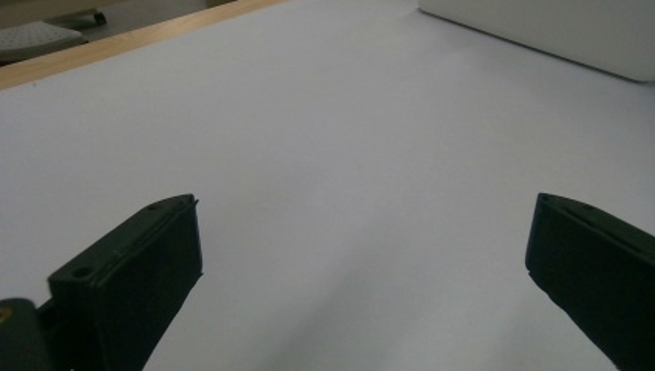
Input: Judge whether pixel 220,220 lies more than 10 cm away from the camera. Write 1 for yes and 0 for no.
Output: 1
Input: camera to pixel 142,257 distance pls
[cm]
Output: Pixel 142,257 sits about 6.6 cm away.
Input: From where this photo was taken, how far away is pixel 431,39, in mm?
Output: About 371 mm.
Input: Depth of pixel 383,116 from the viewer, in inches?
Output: Close to 10.7 in.
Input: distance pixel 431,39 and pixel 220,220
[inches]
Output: Close to 12.2 in.
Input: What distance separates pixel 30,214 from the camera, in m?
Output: Approximately 0.197 m.
